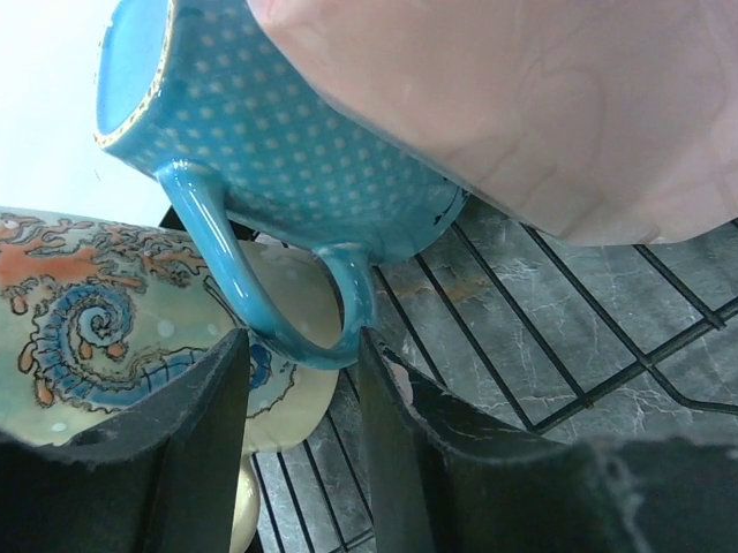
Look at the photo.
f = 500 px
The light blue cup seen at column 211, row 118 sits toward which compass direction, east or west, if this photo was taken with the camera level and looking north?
west
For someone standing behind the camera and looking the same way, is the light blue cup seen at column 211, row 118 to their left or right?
left
